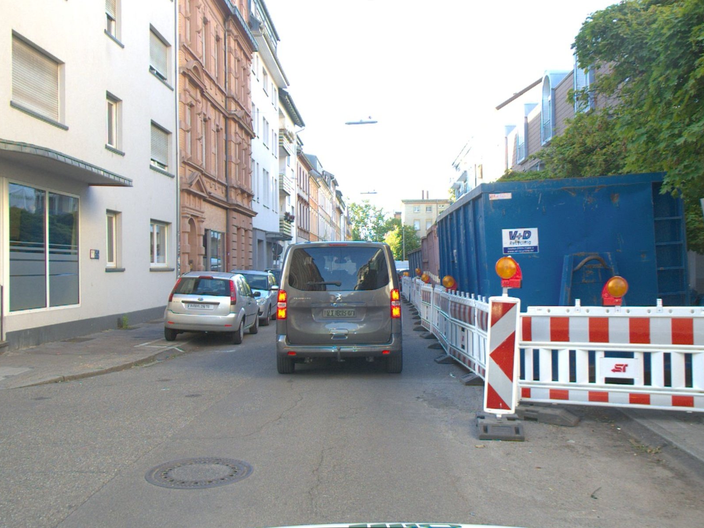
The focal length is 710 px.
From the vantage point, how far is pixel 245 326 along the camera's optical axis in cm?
1591

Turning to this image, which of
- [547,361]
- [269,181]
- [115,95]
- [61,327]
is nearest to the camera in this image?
[547,361]

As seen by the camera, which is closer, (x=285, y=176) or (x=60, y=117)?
(x=60, y=117)

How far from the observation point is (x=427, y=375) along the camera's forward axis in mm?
10182

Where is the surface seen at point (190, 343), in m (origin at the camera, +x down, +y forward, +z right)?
(1.61, 15.16, -3.42)

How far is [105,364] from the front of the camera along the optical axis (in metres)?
11.6

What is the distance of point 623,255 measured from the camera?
8810mm

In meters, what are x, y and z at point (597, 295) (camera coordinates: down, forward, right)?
(0.38, 8.83, 3.08)

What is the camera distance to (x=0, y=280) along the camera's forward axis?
12940mm

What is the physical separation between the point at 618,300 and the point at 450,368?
2959 mm

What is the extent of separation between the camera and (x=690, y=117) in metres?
8.07

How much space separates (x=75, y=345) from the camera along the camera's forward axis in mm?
14201

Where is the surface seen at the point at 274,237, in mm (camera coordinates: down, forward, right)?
(-1484, 41748, -4560)

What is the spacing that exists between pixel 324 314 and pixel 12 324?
660 centimetres

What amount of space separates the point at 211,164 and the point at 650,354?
72.9 feet

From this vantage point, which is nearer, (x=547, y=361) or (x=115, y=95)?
(x=547, y=361)

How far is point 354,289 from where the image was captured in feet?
31.9

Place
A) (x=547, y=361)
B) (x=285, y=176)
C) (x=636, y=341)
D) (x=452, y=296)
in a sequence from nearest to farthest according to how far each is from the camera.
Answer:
(x=636, y=341), (x=547, y=361), (x=452, y=296), (x=285, y=176)

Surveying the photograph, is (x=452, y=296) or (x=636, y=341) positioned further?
(x=452, y=296)

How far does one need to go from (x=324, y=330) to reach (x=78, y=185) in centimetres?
887

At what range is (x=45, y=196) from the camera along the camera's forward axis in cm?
1452

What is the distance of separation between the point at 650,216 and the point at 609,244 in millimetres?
582

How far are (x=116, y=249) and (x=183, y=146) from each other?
20.9ft
